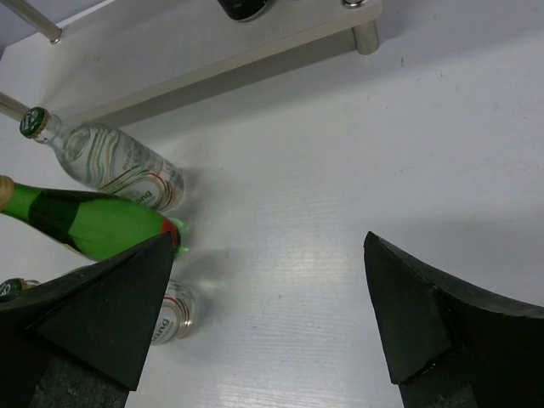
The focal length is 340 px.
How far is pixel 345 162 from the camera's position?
0.336 metres

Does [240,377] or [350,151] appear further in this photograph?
[350,151]

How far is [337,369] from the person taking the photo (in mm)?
277

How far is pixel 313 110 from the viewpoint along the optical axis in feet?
1.217

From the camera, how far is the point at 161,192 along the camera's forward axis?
0.362 metres

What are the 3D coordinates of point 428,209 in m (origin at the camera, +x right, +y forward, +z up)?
(0.131, 0.290, -0.006)

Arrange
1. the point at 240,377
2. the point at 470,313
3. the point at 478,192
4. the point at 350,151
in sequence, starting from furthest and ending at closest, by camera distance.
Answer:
the point at 350,151
the point at 240,377
the point at 478,192
the point at 470,313

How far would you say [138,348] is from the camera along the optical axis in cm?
11.5

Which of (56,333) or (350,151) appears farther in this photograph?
(350,151)

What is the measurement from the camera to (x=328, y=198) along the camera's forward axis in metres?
0.329

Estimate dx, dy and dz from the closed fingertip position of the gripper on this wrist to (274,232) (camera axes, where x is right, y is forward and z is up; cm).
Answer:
(0.1, 19.1, -1.2)

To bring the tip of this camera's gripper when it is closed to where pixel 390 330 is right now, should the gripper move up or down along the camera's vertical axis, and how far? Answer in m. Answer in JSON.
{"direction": "down", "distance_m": 0.025}

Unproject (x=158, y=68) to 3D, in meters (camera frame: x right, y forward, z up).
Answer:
(-0.144, 0.398, 0.160)

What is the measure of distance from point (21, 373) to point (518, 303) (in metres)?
0.107

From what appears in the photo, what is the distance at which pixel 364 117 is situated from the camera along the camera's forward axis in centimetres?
34.4

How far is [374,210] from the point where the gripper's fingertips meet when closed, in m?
0.185

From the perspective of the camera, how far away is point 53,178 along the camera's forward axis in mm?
518

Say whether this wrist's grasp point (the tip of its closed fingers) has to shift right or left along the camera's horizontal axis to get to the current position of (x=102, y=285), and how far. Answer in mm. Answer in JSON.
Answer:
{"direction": "left", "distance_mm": 44}

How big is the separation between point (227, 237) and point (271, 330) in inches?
4.22

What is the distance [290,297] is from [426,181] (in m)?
0.163

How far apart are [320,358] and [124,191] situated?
0.239 metres

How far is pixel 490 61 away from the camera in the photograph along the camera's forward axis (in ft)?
1.023

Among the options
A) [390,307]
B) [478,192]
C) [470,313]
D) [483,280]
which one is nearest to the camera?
[470,313]

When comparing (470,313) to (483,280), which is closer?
(470,313)

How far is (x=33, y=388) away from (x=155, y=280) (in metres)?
0.061

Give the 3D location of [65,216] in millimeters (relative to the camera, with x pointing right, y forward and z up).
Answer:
(-171, 265, -11)

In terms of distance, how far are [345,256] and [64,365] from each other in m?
0.254
